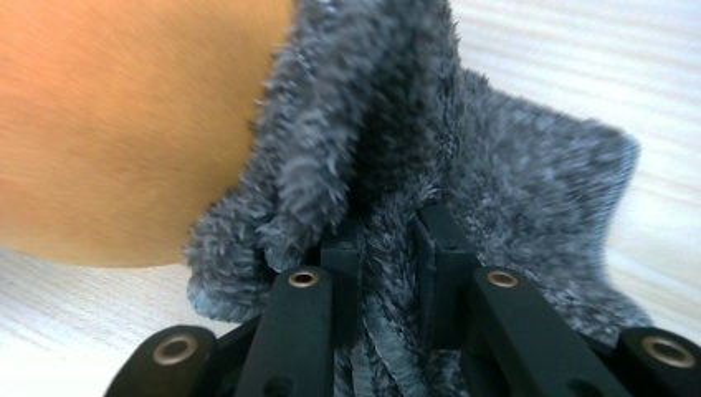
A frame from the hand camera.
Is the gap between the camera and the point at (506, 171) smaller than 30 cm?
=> Yes.
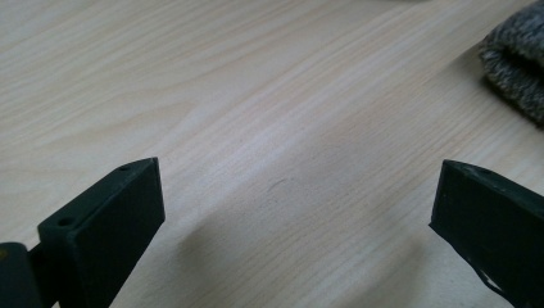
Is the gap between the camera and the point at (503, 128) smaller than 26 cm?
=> Yes.
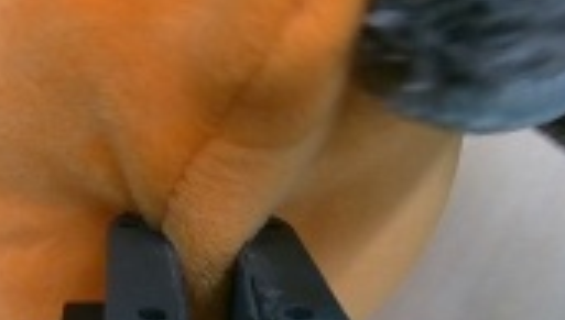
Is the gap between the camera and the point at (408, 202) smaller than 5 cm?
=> No.
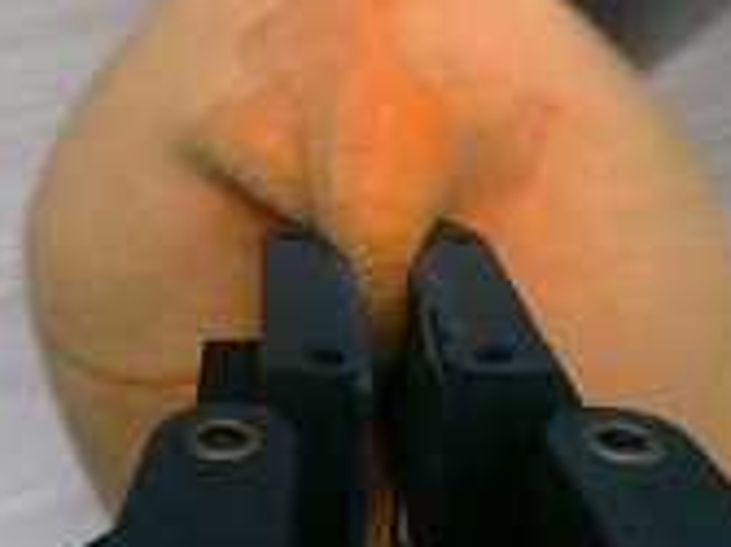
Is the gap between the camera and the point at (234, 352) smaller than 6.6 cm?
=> No.
